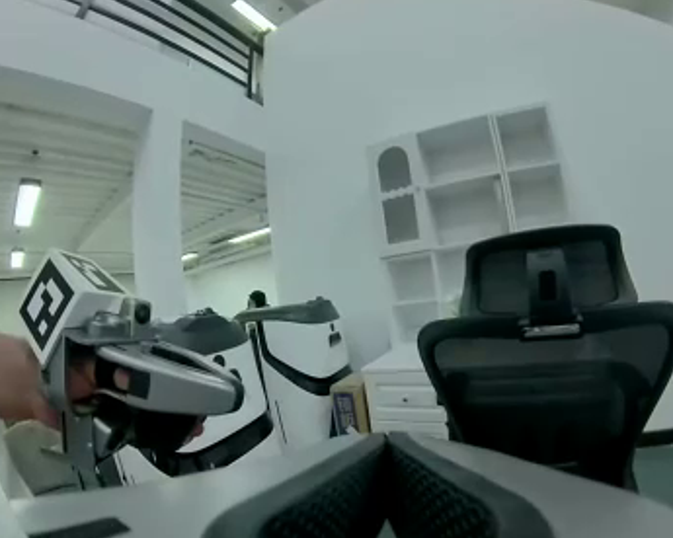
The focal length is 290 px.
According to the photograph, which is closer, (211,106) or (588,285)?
(588,285)

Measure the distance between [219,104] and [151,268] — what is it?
133.3 cm

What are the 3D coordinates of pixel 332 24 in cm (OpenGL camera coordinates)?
(-11.1, 199.3, -206.1)

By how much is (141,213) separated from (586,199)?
239.5 centimetres

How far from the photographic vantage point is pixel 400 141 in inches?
59.85

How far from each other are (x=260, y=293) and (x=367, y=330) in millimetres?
1664

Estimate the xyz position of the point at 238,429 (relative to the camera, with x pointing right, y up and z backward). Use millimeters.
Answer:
(-375, -576, -986)

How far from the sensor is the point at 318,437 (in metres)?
1.352

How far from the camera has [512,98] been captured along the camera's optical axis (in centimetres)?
126.5

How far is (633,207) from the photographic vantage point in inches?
37.90

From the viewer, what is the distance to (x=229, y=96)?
7.141ft

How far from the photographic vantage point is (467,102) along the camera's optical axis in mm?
1408

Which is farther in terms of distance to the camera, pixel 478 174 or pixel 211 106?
pixel 211 106

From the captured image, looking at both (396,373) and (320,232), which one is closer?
(396,373)

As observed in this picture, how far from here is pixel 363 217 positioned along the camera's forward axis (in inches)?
71.43

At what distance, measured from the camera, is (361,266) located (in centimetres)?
181.6

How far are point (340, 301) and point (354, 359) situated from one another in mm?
392

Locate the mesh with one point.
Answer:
(549, 379)
